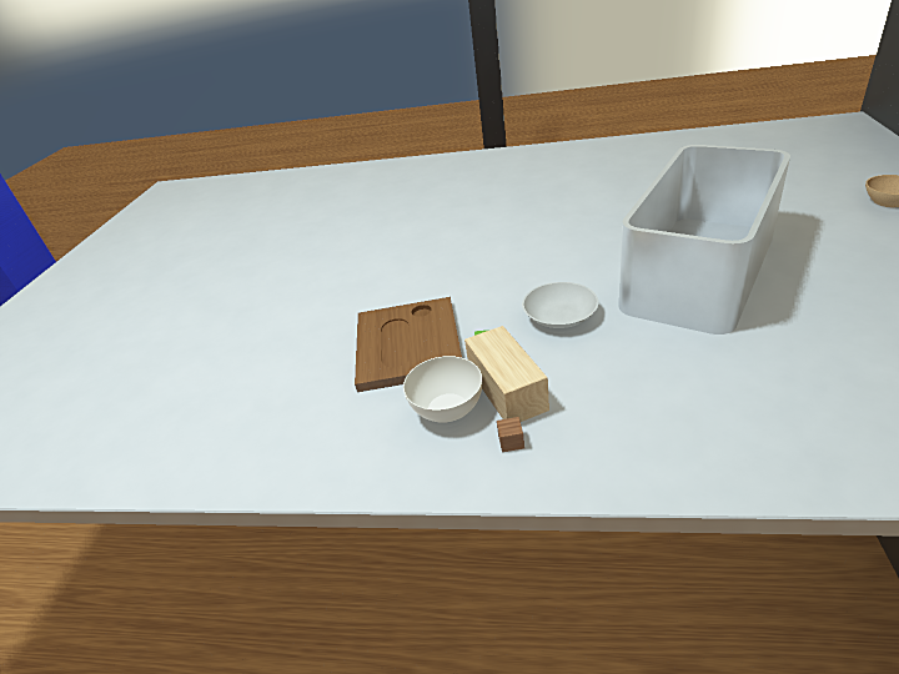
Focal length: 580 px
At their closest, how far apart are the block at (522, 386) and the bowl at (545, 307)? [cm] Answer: 6.8
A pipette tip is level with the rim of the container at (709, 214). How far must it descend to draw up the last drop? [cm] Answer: 13.8
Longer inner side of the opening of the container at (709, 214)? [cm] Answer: 31.3
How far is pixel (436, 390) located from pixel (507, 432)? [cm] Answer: 14.2
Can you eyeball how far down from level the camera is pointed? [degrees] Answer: 37
